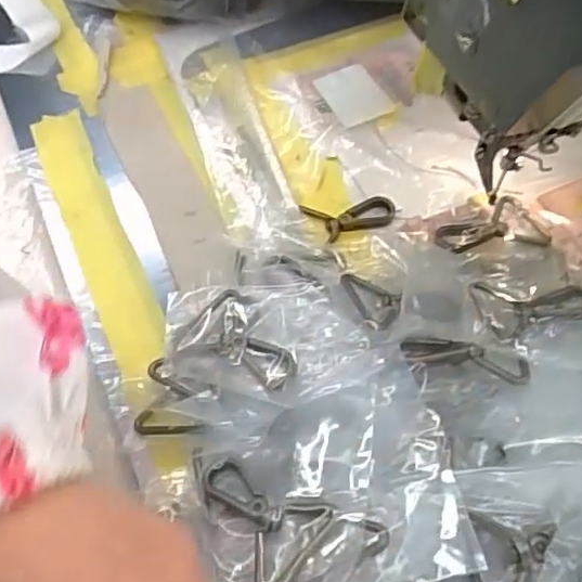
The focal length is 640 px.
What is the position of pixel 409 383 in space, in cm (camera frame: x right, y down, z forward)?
(5.5, 4.3, 29.8)

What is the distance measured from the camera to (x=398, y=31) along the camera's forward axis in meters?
0.475

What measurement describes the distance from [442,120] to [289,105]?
10.4 cm

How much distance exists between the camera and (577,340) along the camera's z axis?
30.6 cm

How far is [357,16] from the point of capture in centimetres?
48.1

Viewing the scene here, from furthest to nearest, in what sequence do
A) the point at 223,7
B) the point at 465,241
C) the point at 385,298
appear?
the point at 223,7
the point at 465,241
the point at 385,298

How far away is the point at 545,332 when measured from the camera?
1.012 ft

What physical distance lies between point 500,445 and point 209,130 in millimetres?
272

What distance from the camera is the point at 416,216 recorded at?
392 mm

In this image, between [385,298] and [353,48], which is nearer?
[385,298]

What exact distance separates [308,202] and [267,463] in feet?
0.562

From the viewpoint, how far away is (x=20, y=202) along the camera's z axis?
15.89 inches

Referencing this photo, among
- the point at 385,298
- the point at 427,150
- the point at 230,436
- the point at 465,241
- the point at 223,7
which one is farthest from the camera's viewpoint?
the point at 223,7

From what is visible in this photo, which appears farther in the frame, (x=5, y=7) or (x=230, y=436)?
(x=5, y=7)

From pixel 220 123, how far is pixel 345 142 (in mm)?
84

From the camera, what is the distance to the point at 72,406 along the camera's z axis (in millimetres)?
229

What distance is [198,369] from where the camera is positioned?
1.049 feet

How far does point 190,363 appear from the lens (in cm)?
32.4

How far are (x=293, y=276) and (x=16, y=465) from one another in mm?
179

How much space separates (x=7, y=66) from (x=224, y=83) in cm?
15.6

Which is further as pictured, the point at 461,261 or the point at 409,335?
the point at 461,261

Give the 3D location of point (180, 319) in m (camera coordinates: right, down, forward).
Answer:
(-0.059, 0.015, 0.342)

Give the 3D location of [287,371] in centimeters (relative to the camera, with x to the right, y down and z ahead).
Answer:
(-0.2, 3.8, 30.3)
